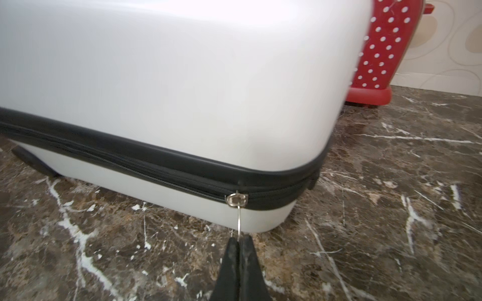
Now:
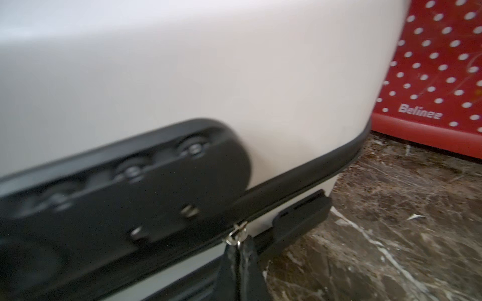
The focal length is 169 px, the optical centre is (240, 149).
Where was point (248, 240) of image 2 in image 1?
on the gripper
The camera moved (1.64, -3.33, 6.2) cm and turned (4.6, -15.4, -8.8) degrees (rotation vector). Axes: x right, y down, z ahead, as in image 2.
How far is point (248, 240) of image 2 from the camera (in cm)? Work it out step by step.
Match in image 1: it moves with the camera, so can't triangulate
Estimated depth ~ 8.7 cm
